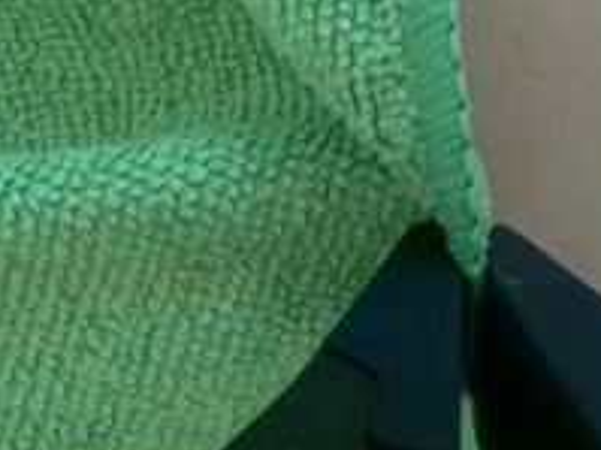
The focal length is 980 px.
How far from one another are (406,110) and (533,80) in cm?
2.1

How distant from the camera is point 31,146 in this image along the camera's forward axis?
0.124 meters

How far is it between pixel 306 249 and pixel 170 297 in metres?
0.018

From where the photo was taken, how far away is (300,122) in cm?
11.8

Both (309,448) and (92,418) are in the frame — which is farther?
(92,418)

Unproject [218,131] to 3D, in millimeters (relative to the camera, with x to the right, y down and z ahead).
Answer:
(-10, -12, 119)

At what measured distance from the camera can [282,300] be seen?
0.397ft

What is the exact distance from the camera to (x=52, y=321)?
12.5 centimetres

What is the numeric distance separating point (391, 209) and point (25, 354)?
49mm

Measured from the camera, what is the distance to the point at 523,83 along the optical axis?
122 mm

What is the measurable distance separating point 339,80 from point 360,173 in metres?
0.012

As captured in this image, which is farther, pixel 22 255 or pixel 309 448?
pixel 22 255

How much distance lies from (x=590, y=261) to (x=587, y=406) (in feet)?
0.204

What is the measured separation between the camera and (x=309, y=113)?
11.7 centimetres

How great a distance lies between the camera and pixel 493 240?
10.0 centimetres

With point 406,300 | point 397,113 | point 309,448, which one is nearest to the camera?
point 309,448

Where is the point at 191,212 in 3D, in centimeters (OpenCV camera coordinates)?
(-1.3, -0.2, 11.7)

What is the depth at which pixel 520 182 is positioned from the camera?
124mm

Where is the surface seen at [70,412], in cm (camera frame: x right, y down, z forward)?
(-2.9, 2.3, 12.9)

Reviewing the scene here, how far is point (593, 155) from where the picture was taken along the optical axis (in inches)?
4.84

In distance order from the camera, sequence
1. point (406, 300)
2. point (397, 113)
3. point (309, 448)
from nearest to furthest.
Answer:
1. point (309, 448)
2. point (406, 300)
3. point (397, 113)

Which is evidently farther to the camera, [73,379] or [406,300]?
[73,379]
